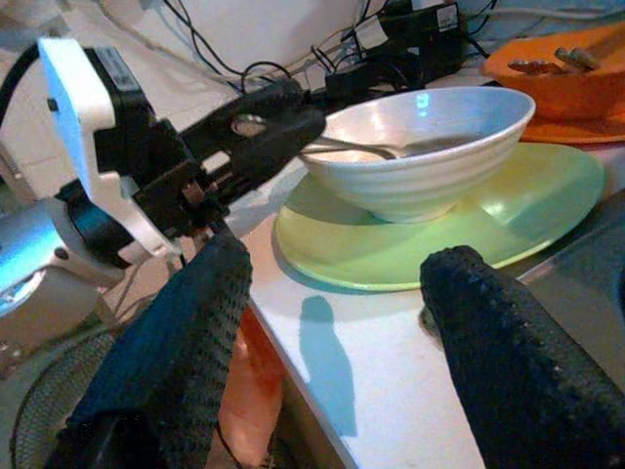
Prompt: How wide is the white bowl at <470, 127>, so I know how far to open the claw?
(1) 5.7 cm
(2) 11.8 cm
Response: (2)

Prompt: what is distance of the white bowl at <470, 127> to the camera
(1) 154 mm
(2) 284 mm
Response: (2)

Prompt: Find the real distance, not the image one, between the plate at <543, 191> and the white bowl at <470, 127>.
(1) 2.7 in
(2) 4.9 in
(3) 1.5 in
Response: (1)

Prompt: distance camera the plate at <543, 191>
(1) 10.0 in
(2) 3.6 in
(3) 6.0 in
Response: (1)

